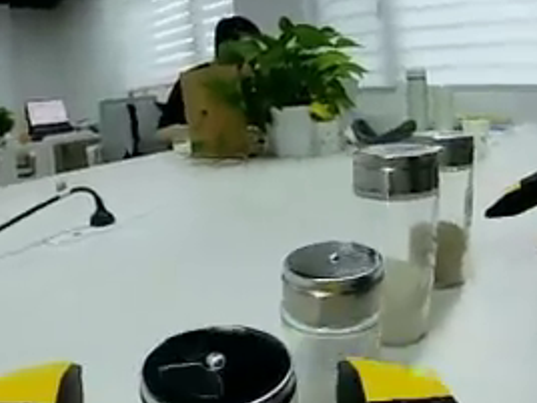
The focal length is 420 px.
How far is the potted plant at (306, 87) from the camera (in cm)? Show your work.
Physical size ≈ 30.1 cm
Edges: (257, 34), (336, 119)
Apparent size = √((336 - 257)² + (119 - 34)²) = 116 px
Depth = focal length · physical size / apparent size = 420 · 30.1 / 116 = 109.0 cm
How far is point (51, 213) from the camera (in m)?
0.68
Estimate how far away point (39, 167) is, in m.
4.03
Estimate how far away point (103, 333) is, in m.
0.29
